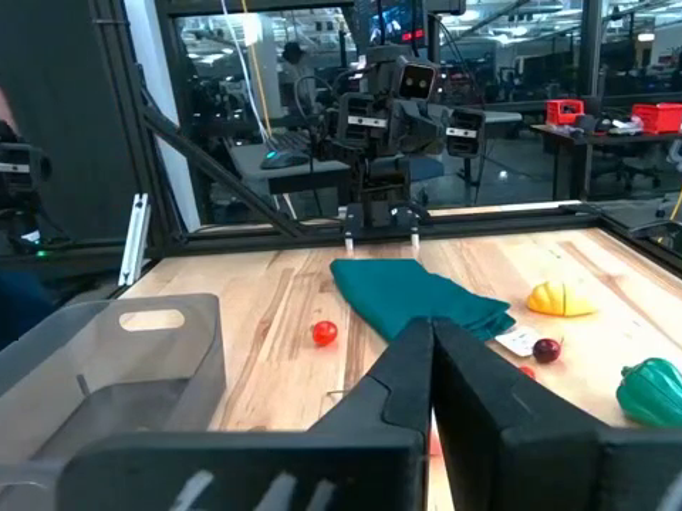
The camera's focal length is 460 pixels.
<question>The spot at pixel (x=154, y=366) closer than 91 centimetres to the lens?</question>
<answer>yes</answer>
<question>Can you measure the spot at pixel (x=199, y=297) to the spot at pixel (x=566, y=261), in centimetres? No need to be exact. Use a full sentence.</question>
<answer>The segment joining the spot at pixel (x=199, y=297) and the spot at pixel (x=566, y=261) has a length of 48 centimetres.</answer>
<question>The spot at pixel (x=537, y=398) or the spot at pixel (x=289, y=379), farther from camera? Use a full sentence.</question>
<answer>Checking the spot at pixel (x=537, y=398) against the spot at pixel (x=289, y=379), the farther from the camera turns out to be the spot at pixel (x=289, y=379).</answer>
